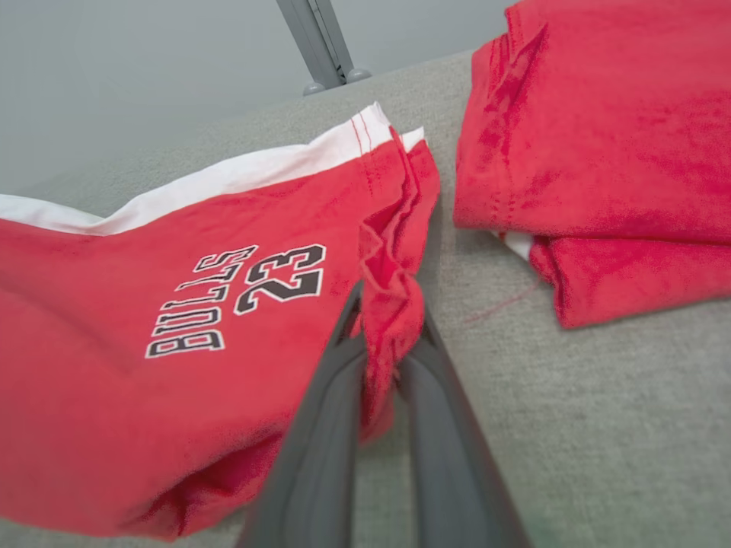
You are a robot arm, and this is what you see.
Q: Could you work out the distance between the surface at (112,93) and the surface at (594,361)?
A: 0.730 meters
Q: how much further is the surface at (278,55) than the surface at (686,278) from the cam
A: 0.424 meters
Q: Depth-wise, how much farther is the surface at (112,93) than the surface at (725,154)?
A: 0.480 meters
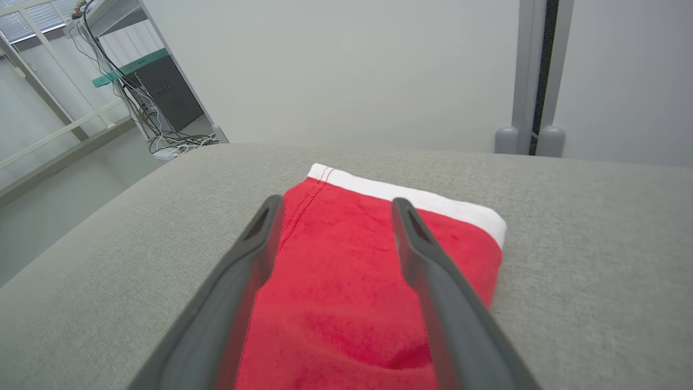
Q: Could you work out the distance between the garment at (348,281) and the surface at (478,112)?
A: 0.483 meters
Q: Depth-wise, how much farther is the surface at (478,112) than the garment at (348,281)?
A: 0.358 meters
